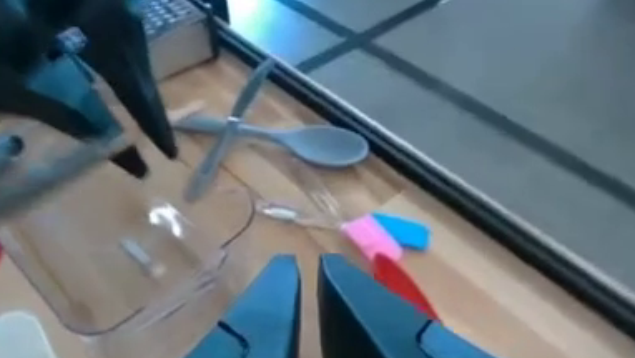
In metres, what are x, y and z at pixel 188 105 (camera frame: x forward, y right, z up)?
(0.673, -0.162, 0.092)

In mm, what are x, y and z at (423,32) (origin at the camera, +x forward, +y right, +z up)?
(2346, 437, 614)

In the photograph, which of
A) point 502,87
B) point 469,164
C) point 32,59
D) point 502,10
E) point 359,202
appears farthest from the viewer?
point 502,10

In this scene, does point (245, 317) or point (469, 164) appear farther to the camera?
point (469, 164)

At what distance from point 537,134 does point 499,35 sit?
604 mm

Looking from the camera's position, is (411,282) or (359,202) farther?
(359,202)

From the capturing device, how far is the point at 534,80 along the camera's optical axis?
2.137m

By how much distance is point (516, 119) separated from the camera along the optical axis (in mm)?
1978

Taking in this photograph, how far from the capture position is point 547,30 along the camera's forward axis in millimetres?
2374

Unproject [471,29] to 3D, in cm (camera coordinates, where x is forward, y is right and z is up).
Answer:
(237.5, 64.3, 63.1)

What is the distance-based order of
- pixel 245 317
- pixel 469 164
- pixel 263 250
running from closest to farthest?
pixel 245 317 < pixel 263 250 < pixel 469 164

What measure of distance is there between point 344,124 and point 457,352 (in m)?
0.575

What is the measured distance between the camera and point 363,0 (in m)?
2.509

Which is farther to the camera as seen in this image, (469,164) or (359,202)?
(469,164)

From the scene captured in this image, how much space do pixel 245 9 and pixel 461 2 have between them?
97.3cm

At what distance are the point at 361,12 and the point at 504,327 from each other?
2142 mm

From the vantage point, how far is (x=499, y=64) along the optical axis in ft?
7.245

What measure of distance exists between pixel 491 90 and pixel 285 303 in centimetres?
213.5

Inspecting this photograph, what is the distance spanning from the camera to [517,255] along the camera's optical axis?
527 millimetres

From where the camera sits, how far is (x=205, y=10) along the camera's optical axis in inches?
27.24

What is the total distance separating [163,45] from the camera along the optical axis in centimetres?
67.1

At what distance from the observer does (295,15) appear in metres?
2.415

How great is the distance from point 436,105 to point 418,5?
2.292ft
